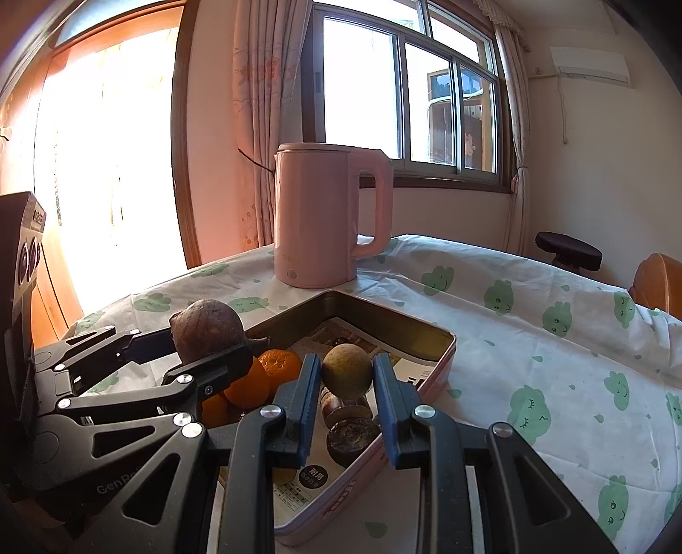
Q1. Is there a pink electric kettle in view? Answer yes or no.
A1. Yes

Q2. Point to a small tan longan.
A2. (346, 370)

